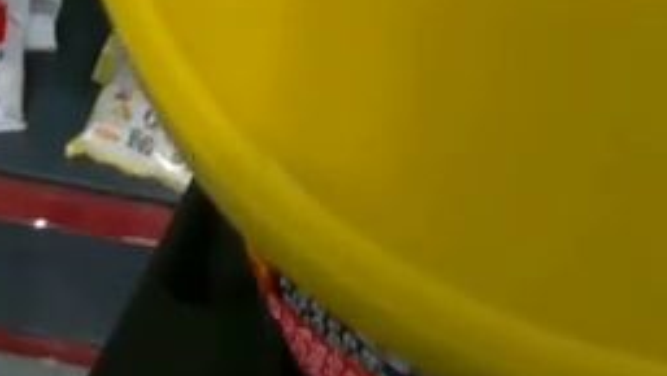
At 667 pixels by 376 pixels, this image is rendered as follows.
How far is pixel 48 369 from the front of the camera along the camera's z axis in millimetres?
1116

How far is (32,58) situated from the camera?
75.0cm

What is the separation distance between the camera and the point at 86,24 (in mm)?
765

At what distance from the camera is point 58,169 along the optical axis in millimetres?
721

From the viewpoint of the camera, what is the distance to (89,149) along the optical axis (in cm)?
71.2

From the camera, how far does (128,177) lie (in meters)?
0.719

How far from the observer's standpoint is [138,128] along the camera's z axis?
0.711 metres

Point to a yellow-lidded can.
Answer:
(642, 3)

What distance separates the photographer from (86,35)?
763mm
